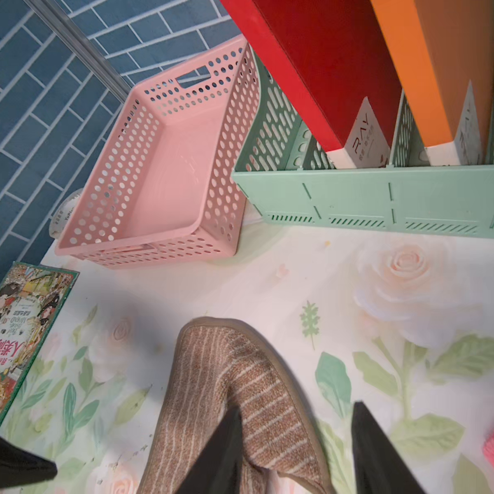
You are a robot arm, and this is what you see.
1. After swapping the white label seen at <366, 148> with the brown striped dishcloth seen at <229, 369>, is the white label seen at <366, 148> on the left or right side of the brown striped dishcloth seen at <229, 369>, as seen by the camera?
left
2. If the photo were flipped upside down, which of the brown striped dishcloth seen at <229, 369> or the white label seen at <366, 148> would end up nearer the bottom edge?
the white label
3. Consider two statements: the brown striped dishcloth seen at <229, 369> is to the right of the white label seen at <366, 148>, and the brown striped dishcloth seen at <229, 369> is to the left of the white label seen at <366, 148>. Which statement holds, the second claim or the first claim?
the second claim
